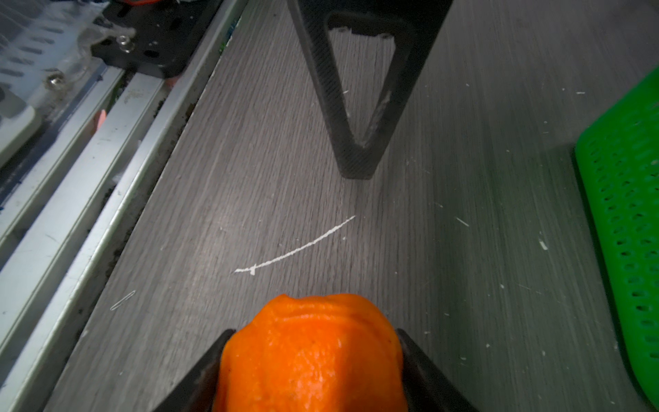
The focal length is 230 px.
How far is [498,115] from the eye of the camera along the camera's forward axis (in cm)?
19.9

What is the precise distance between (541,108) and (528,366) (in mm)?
204

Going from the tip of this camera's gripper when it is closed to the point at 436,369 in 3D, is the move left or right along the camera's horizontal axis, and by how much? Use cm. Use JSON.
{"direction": "right", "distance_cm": 3.7}

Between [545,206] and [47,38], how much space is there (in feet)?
1.24

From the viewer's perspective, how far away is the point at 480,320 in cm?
13.3

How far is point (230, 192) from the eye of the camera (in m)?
0.15

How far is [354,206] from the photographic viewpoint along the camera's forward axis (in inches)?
6.01

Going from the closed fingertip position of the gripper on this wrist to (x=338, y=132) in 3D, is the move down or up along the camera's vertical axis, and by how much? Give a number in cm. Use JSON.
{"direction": "up", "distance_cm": 8.1}

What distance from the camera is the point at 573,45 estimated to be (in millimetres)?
253

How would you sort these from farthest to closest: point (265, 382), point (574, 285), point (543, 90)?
point (543, 90) > point (574, 285) > point (265, 382)

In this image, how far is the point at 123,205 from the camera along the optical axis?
13.9cm

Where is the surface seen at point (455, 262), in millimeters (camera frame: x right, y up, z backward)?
(87, -32, -145)

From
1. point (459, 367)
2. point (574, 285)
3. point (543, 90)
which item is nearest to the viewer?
point (459, 367)

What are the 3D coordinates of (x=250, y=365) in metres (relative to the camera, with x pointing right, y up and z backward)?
(-0.020, -0.043, -0.068)

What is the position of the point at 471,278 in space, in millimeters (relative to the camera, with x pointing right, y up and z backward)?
(95, -40, -142)

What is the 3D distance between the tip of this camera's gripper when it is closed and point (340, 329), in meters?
0.03

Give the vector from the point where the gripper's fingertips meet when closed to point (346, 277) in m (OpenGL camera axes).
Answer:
(0.016, 0.013, -0.039)

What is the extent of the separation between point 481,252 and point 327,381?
0.14 m

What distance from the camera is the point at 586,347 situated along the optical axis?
0.437ft

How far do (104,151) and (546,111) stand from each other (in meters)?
0.35

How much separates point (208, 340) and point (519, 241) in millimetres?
200

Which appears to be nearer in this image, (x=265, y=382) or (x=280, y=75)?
(x=265, y=382)

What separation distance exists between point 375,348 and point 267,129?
14.8 cm

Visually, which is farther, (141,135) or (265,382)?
(141,135)

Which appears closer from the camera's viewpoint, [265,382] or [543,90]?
[265,382]

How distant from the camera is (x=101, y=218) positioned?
0.438 ft

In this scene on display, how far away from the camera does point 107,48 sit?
0.559 ft
